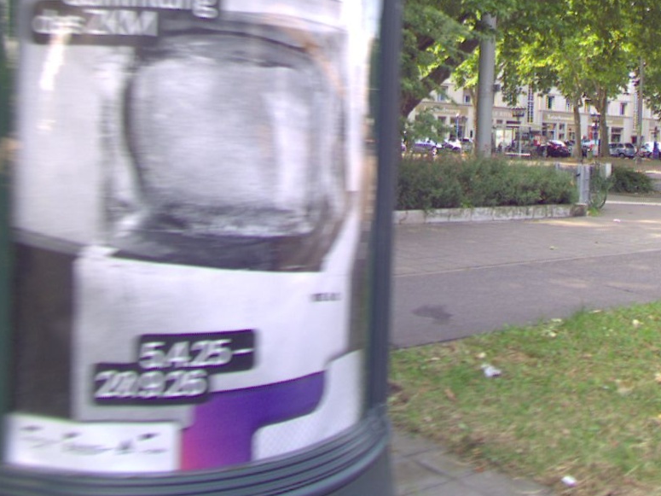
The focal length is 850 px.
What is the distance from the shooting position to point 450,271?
26.6 feet

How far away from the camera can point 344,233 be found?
33.9ft

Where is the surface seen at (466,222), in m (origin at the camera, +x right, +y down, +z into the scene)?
(1.98, -0.37, 12.38)

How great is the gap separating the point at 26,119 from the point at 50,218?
0.26 metres

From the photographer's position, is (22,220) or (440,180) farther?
(440,180)

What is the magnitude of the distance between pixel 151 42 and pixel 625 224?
1216 centimetres

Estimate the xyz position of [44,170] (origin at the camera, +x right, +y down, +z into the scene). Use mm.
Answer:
(-762, -201, 2277)

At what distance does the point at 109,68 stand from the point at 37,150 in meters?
0.29

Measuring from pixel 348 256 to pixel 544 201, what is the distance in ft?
21.8

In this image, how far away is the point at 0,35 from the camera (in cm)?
222

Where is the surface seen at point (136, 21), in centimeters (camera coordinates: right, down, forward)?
(-51, -57, 218)

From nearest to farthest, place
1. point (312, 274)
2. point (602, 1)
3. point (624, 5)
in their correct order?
point (312, 274), point (624, 5), point (602, 1)

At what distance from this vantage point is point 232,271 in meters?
7.59

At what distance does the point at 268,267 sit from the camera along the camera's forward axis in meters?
7.96

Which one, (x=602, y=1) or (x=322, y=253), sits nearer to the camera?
(x=322, y=253)

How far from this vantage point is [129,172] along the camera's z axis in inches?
88.4

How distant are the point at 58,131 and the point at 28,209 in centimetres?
21

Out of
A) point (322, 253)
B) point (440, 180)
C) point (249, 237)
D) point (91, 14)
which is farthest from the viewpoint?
point (440, 180)

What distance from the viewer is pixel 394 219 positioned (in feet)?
39.1

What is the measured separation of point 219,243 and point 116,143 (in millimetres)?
6811

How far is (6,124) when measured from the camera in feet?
7.52

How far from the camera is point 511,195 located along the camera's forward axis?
44.3 feet
